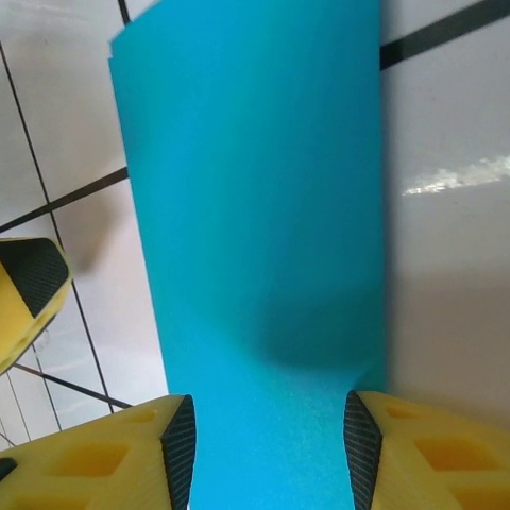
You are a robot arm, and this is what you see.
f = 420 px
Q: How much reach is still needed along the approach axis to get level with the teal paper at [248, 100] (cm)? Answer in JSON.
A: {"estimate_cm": 3.8}
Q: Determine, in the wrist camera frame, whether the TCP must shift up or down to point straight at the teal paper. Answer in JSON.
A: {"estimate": "up"}
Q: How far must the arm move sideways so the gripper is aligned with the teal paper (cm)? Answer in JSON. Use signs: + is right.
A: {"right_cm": -0.5}
